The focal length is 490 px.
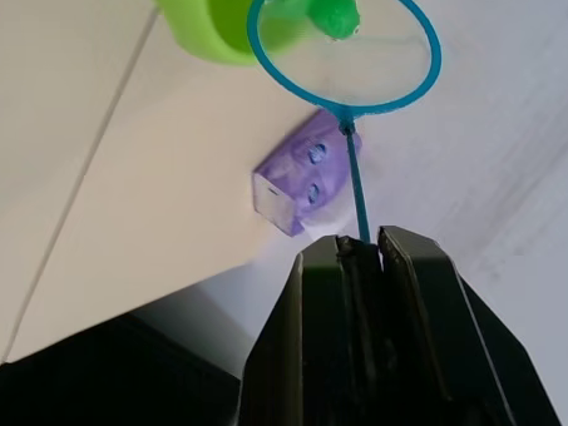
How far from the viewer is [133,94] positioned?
13.00 inches

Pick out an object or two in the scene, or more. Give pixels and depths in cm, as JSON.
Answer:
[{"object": "small green fish", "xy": [332, 11], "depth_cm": 17.8}]

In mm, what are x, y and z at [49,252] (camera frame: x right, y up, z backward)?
(-171, -29, -372)

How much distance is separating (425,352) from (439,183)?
63.4 centimetres

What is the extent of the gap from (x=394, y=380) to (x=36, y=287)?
0.384 m

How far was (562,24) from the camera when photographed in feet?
1.898

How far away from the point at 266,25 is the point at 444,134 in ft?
1.683

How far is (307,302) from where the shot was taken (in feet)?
0.219

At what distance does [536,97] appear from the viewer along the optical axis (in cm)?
60.0

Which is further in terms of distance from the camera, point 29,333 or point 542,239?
point 542,239

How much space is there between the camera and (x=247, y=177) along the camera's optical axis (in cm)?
59.3

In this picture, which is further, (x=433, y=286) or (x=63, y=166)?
(x=63, y=166)

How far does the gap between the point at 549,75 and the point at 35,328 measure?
0.626m

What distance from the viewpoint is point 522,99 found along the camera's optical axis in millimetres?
607

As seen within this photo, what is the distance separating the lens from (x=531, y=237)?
24.38 inches

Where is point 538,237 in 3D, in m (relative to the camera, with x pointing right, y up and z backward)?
(0.333, -0.032, -0.616)

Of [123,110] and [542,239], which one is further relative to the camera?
[542,239]

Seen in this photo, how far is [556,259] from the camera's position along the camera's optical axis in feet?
1.998
